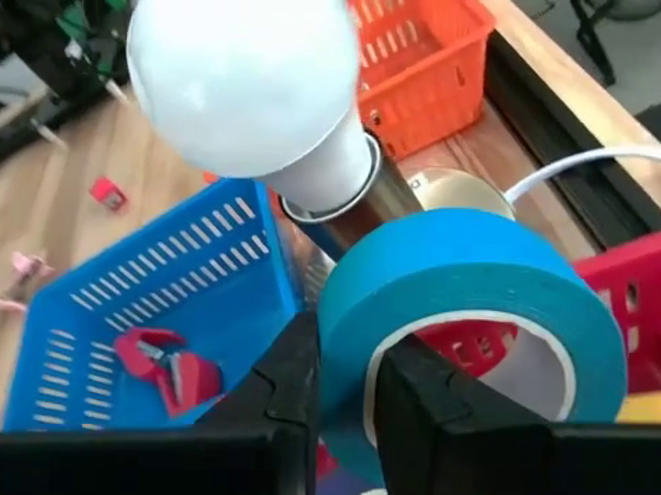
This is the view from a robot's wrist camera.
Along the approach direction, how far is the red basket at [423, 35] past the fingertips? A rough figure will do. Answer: 9in more.
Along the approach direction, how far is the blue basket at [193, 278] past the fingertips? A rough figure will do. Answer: 5in more.
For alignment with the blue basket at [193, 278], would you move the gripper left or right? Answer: The blue basket at [193, 278]? left.
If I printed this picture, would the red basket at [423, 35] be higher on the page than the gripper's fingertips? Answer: Yep.
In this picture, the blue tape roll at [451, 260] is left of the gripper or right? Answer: My answer: right.
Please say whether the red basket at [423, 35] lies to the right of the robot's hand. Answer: Yep
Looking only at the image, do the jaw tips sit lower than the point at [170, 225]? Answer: Yep.
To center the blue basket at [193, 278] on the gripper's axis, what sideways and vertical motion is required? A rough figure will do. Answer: Move the gripper 3in left and 2in down.
